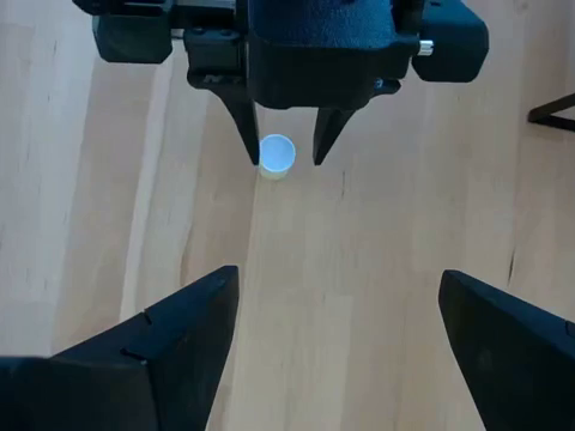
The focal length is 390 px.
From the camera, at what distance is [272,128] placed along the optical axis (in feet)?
1.098

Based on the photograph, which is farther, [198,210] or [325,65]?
[198,210]

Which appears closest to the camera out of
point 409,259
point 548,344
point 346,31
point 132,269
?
point 548,344

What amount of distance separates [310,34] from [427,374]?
310 millimetres

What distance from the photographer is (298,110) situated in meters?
0.338

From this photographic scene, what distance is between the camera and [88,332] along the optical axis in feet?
1.019

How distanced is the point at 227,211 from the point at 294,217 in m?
0.056

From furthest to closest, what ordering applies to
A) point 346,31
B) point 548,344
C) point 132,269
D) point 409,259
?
1. point 409,259
2. point 132,269
3. point 346,31
4. point 548,344

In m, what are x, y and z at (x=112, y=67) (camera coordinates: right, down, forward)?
(-0.144, -0.122, 0.326)

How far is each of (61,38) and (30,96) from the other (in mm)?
54

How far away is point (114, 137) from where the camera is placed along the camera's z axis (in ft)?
1.057

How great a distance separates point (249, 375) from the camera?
320 millimetres

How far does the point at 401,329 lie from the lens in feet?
1.094

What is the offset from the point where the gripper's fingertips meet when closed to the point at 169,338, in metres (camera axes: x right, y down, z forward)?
(-0.035, 0.001, -0.042)

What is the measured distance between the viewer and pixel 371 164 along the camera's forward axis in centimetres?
34.1

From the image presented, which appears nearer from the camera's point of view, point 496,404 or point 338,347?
point 496,404

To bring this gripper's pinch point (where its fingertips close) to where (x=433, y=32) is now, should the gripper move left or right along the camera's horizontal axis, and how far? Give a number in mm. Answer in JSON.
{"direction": "right", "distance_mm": 54}

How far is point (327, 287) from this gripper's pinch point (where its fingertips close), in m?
0.226

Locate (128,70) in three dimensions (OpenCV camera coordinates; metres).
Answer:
(-0.131, -0.121, 0.327)

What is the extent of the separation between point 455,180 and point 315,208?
133mm

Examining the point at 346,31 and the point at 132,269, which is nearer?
the point at 346,31

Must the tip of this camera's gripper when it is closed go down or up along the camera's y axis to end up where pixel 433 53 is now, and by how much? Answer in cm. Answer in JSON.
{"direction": "up", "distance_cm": 9.9}

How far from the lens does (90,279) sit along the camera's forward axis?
313mm

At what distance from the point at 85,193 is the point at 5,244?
0.233 ft

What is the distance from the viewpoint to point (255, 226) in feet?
1.076

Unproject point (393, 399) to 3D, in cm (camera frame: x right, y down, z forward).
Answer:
(9.2, 15.9, 32.8)

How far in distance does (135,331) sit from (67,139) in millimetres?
303
